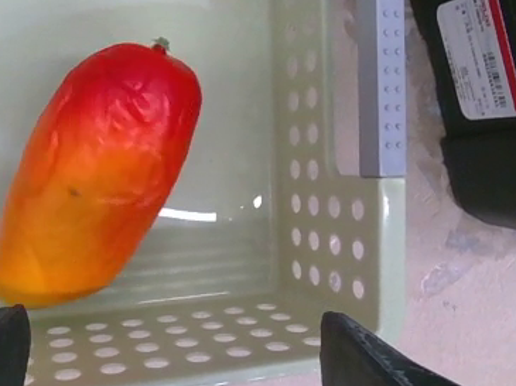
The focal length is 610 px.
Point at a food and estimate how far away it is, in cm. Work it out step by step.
Location: (109, 140)
Endpoints: (27, 143), (161, 207)
Span in the image = sqrt((161 - 27)^2 + (207 - 143)^2) = 148 px
Real span: about 5.1 cm
Distance from the camera = focal length * real span / span in the image = 610 * 5.1 / 148 = 21.0 cm
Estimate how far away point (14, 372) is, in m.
0.135
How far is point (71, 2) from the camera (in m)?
0.252
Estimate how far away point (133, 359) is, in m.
0.212
